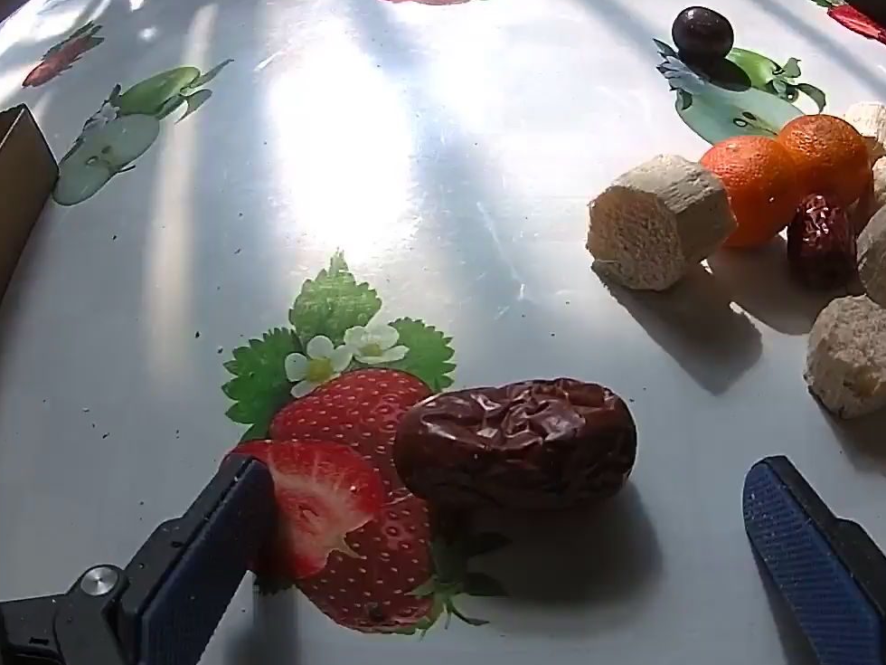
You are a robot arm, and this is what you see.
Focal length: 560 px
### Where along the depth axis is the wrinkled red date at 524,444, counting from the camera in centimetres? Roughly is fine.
9

